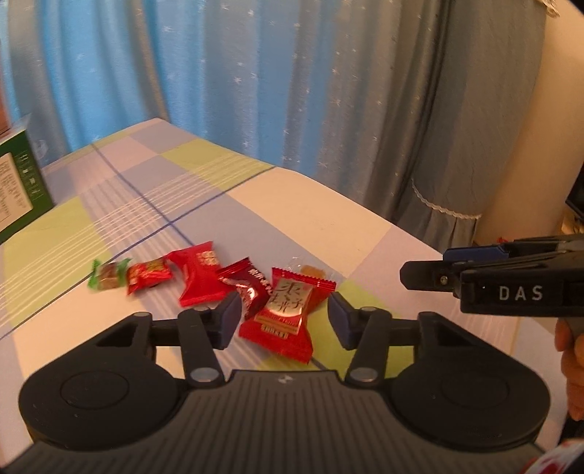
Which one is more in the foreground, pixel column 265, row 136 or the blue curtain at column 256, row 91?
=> the blue curtain at column 256, row 91
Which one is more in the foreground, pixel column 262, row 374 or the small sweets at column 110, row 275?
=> pixel column 262, row 374
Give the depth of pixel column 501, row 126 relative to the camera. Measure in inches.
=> roughly 27.3 in
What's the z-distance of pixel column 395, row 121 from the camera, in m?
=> roughly 1.057 m
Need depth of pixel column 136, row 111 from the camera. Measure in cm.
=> roughly 56.4 cm
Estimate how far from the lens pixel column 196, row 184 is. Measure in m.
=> roughly 0.334 m
